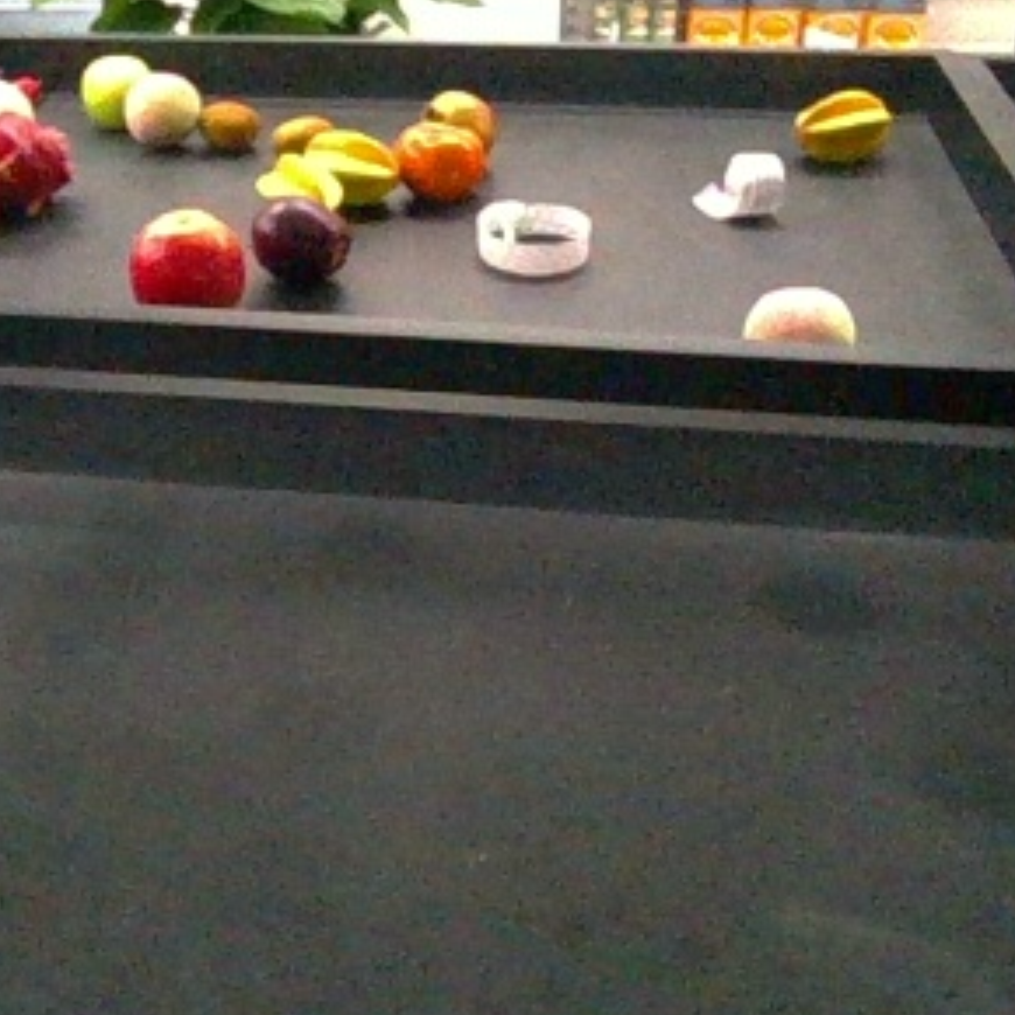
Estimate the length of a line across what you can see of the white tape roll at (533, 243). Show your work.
Real size: about 9.9 cm
Edge pixels: (476, 235), (591, 245)
Apparent size = sqrt((591 - 476)^2 + (245 - 235)^2) = 115 px
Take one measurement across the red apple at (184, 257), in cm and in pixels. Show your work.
Real size: about 8.7 cm
Edge pixels: (131, 257), (243, 257)
Apparent size = 243 - 131 = 112 px
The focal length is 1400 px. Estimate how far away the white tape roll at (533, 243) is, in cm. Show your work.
Distance from the camera = focal length * real size / apparent size = 1400 * 9.9 / 115 = 120.5 cm
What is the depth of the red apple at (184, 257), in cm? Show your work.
Distance from the camera = focal length * real size / apparent size = 1400 * 8.7 / 112 = 108.7 cm
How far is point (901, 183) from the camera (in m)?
1.333
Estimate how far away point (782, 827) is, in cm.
65.6
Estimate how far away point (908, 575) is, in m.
0.816
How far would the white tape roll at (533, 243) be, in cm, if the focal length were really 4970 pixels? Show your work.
Distance from the camera = focal length * real size / apparent size = 4970 * 9.9 / 115 = 427.9 cm
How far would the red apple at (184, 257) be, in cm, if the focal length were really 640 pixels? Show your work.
Distance from the camera = focal length * real size / apparent size = 640 * 8.7 / 112 = 49.7 cm
